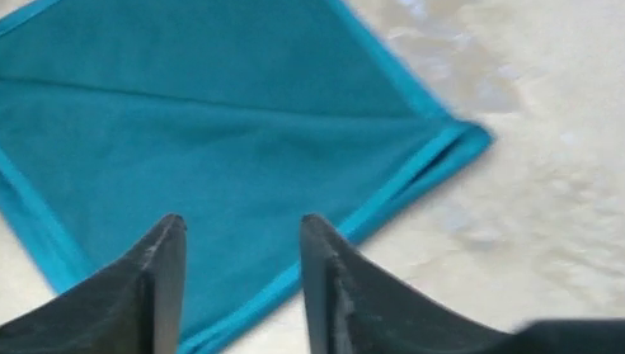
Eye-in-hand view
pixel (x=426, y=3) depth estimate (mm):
342
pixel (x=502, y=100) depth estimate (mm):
332
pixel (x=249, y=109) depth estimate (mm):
323
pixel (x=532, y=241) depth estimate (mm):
317
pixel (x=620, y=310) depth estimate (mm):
312
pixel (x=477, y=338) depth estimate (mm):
72
